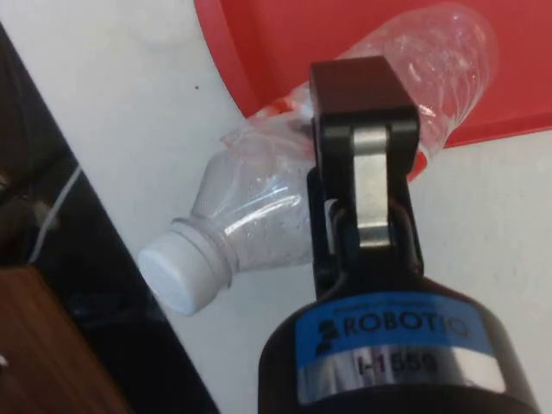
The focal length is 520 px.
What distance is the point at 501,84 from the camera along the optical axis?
404 millimetres

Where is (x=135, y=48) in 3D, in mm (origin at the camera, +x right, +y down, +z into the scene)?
(-125, -148, 466)

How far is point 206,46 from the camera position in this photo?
449 millimetres

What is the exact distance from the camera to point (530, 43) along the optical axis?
0.38 metres

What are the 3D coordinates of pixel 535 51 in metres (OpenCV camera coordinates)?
(0.188, -0.120, 0.386)

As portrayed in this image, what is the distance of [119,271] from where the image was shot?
1.80m

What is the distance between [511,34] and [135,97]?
32.2 centimetres

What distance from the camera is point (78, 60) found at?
0.49m

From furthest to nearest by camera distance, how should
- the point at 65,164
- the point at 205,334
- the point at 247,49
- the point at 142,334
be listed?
1. the point at 142,334
2. the point at 65,164
3. the point at 205,334
4. the point at 247,49

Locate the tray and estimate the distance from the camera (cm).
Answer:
(285, 53), 43.2 cm

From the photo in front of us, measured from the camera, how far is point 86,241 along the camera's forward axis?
1751 mm

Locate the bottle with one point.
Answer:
[260, 211]

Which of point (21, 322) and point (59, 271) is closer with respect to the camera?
point (21, 322)

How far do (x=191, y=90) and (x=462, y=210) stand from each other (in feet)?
0.88

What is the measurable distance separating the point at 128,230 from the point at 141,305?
52.36 inches

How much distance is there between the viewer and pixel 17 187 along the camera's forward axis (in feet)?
4.18

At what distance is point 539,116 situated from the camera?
40.7cm

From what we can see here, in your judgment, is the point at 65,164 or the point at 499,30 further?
the point at 65,164

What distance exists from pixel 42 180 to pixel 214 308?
3.889ft
